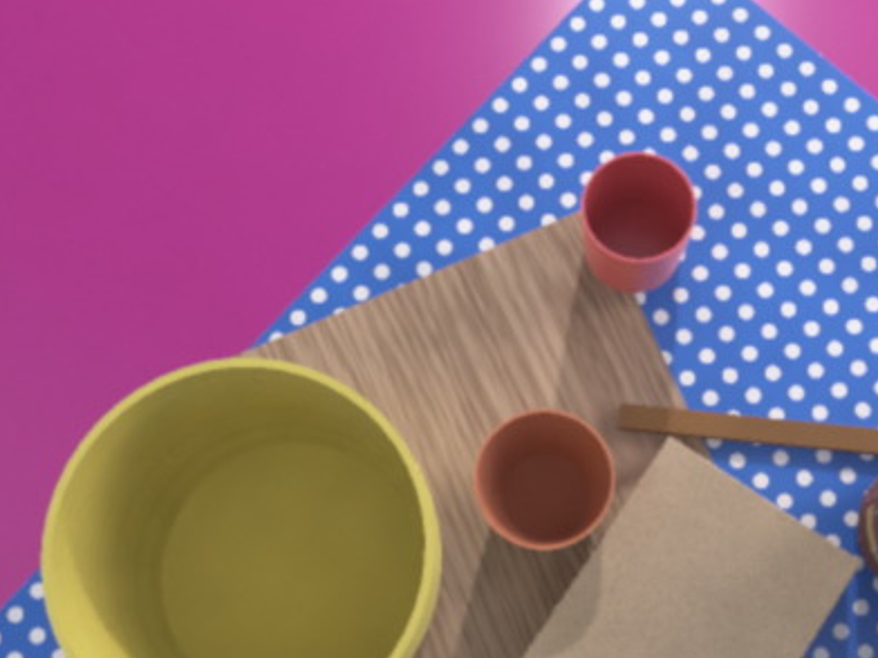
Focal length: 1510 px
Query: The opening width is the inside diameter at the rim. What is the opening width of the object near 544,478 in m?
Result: Approximately 0.06 m
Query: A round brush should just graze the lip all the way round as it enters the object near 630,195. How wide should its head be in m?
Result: Approximately 0.05 m
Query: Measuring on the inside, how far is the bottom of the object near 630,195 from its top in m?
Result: Approximately 0.07 m
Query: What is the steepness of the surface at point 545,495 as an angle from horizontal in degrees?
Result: Approximately 0 degrees
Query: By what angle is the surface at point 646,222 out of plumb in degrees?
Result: Approximately 89 degrees
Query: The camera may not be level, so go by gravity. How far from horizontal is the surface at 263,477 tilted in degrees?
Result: Approximately 0 degrees
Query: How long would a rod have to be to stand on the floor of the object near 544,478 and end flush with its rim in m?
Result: Approximately 0.07 m
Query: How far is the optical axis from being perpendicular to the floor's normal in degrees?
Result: Approximately 76 degrees
